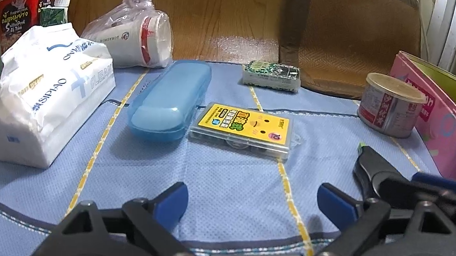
- what is distance between the can seen at (390,105) and the blue cloth seen at (236,186)
Reply in plain English.
- They're about 19.0 cm apart.
- How long is it, the yellow card box seen at (246,130)? Reply in plain English.
- I'd say 8.3 cm.
- Sanity check: how long is the green patterned pack seen at (270,76) really? Reply in plain English.
- 7.5 cm end to end.
- Of the two, the brown cushion seen at (351,26) and the blue case seen at (171,101), which one is farther back? Reply in plain English.
- The brown cushion sits farther back.
